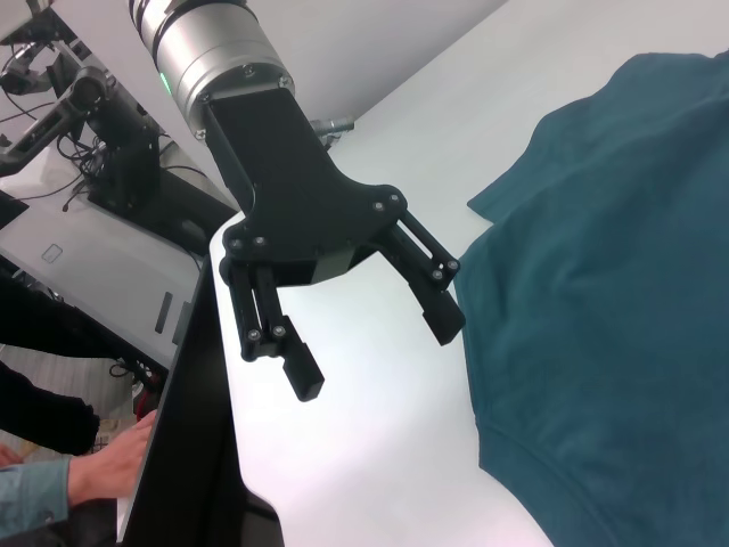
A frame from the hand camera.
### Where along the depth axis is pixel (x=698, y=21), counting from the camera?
53.1 centimeters.

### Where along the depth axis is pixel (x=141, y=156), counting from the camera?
154.1 centimeters.

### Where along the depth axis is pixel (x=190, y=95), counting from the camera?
29.6 centimeters.

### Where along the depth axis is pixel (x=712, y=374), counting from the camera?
33.4 centimeters.

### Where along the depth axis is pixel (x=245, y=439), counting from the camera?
51.7 centimeters.

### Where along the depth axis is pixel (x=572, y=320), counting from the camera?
39.9 centimeters.

